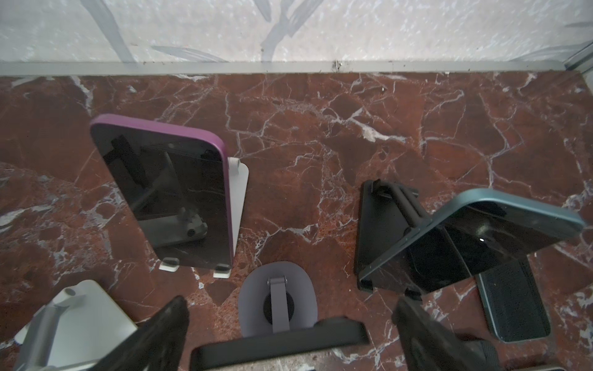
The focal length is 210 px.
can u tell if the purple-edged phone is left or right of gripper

Looks like left.

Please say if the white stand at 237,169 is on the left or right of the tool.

My answer: left.

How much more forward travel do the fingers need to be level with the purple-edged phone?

I'd say 5.1 centimetres.

